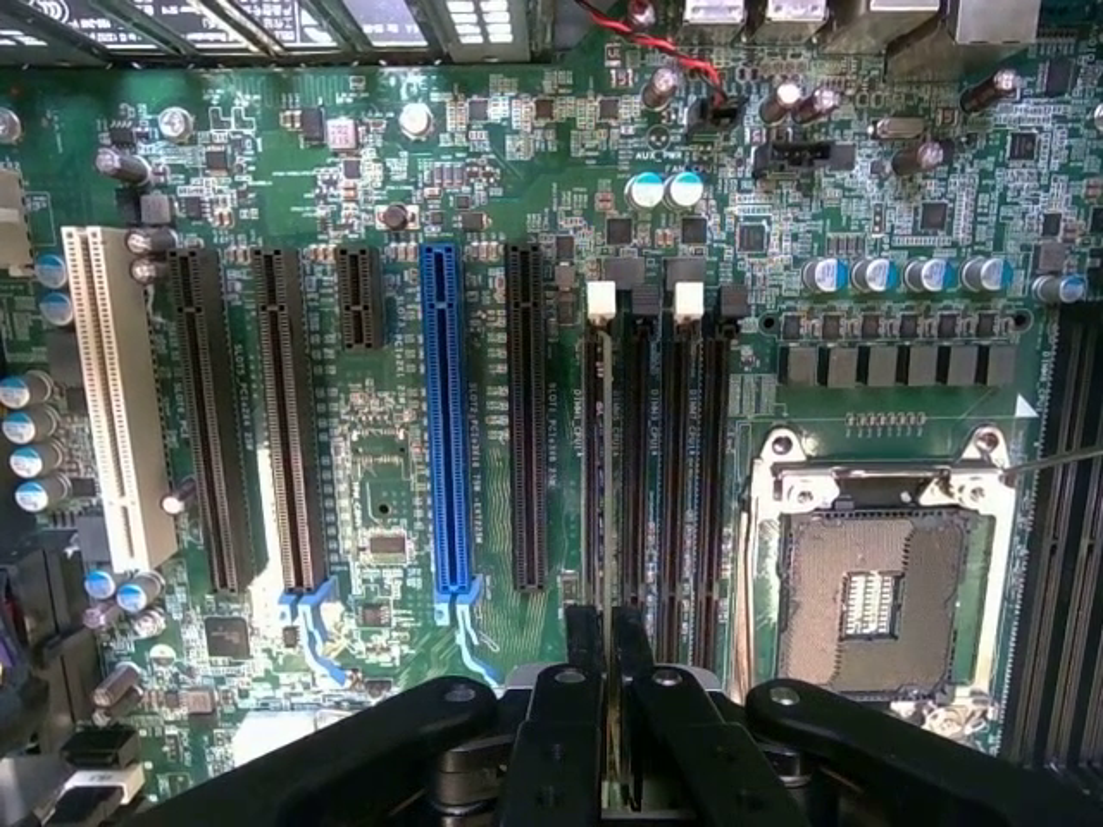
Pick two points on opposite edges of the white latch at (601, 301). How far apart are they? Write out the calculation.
Real size: about 1.0 cm
Edge pixels: (601, 281), (601, 324)
Size in the image = 324 - 281 = 43 px
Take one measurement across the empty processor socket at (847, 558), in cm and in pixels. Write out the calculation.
Real size: about 7.6 cm
Edge pixels: (744, 553), (1005, 568)
Size in the image = sqrt((1005 - 744)^2 + (568 - 553)^2) = 261 px
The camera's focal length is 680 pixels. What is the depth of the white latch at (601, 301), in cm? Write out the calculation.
Distance = focal length * real size / size in the image = 680 * 1.0 / 43 = 15.8 cm
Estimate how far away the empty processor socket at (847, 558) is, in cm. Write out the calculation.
Distance = focal length * real size / size in the image = 680 * 7.6 / 261 = 19.8 cm
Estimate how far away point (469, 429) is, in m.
0.18
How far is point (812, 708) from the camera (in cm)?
9.7
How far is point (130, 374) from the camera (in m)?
0.17
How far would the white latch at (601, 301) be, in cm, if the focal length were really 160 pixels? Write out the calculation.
Distance = focal length * real size / size in the image = 160 * 1.0 / 43 = 3.7 cm
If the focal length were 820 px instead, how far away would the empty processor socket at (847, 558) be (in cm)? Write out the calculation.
Distance = focal length * real size / size in the image = 820 * 7.6 / 261 = 23.9 cm
